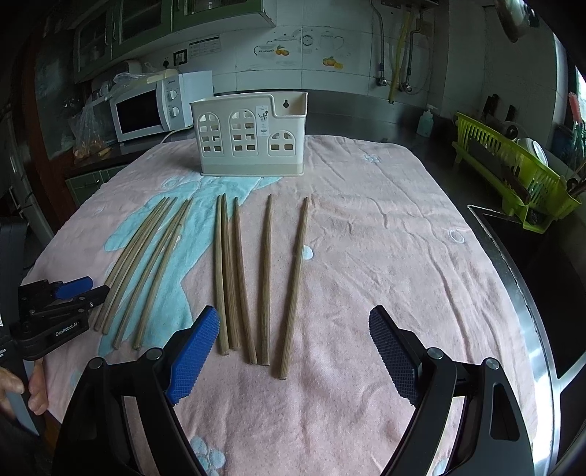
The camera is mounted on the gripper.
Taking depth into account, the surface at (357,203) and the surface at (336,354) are 21.9 centimeters apart.
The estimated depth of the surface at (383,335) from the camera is 9.4 centimeters.
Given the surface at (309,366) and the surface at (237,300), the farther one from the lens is the surface at (237,300).
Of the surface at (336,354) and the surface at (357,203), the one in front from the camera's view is the surface at (336,354).
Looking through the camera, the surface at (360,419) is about 12.3 centimeters away.
